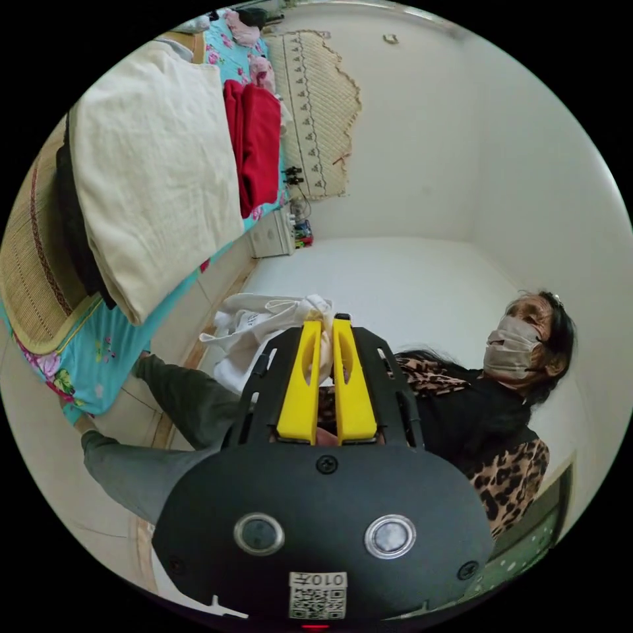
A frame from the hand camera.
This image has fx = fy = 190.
Input: How much distance separates the camera from point (302, 231) (feet)? Digits only.
Output: 5.3
Input: Point (349, 188) to point (302, 231), how far (feet)? Digits only.
Output: 1.9
Input: i need the depth for point (397, 241)
In feet, please. Digits only.
Output: 5.3
